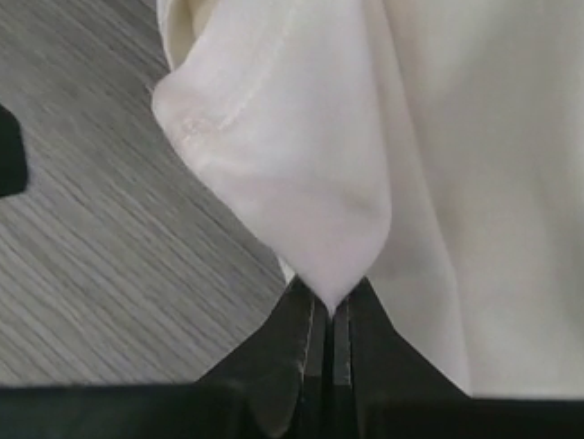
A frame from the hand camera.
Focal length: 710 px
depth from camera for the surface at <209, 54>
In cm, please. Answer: 13.9
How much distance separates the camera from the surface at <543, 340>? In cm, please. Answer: 13.8
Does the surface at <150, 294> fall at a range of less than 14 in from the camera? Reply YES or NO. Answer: YES
